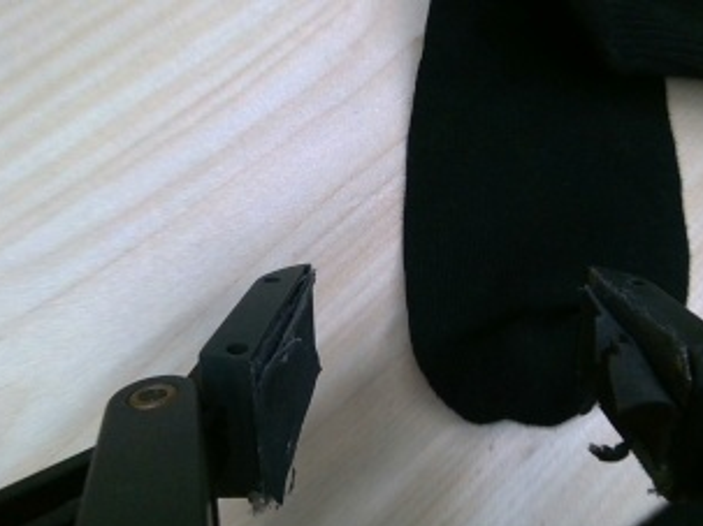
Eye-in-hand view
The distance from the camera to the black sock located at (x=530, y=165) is 5.7 in.
